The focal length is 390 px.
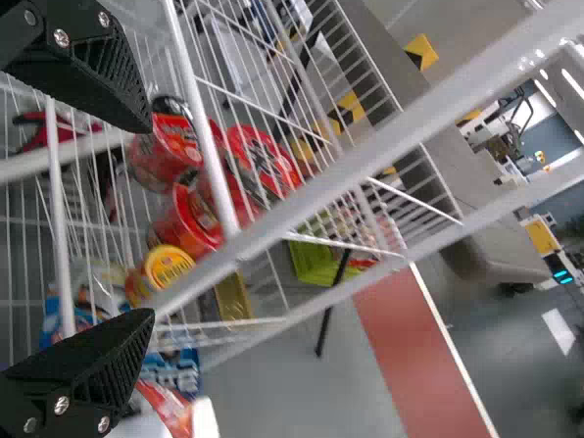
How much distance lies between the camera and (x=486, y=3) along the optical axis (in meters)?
1.480

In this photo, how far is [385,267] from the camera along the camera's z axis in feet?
1.534

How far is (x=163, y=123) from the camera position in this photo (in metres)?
0.584

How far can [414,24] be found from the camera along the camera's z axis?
5.206ft

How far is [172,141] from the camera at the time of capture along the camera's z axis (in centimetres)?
58.0
